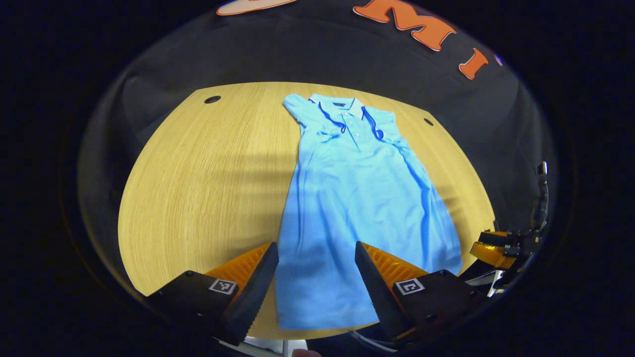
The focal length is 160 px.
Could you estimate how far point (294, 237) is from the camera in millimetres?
195

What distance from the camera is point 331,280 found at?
0.552ft

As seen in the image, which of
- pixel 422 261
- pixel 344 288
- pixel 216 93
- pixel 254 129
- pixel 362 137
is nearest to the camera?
pixel 344 288

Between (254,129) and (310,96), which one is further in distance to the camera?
(310,96)

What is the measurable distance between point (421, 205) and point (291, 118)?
0.352 m

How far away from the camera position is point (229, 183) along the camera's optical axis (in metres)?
0.222

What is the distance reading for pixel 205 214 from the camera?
18.6 cm

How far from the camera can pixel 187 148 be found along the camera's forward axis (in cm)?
23.9

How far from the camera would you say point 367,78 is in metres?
0.463

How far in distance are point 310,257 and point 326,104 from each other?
41.0 centimetres

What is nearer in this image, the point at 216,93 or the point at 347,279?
the point at 347,279

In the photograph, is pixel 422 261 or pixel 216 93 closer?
pixel 422 261

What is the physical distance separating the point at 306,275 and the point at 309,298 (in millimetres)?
38

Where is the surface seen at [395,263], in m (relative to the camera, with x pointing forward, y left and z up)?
(0.099, -0.062, -0.074)

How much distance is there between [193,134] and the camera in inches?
10.35

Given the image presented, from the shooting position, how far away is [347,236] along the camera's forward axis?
20.4 cm

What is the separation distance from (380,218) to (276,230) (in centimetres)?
15.8

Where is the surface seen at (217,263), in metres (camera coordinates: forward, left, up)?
(0.153, 0.134, -0.124)

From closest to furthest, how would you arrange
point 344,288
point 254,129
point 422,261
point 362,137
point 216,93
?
1. point 344,288
2. point 422,261
3. point 254,129
4. point 362,137
5. point 216,93

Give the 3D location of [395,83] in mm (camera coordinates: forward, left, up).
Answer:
(469, -318, 456)

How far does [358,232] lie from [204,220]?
226 millimetres

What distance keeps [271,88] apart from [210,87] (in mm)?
265

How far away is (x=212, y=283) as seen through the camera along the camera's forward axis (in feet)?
0.197
